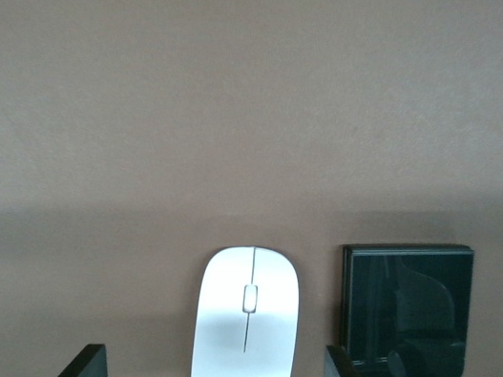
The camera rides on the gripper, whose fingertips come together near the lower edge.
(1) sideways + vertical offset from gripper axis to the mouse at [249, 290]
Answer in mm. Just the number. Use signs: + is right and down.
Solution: 16, -25
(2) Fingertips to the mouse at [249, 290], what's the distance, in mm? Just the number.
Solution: 49
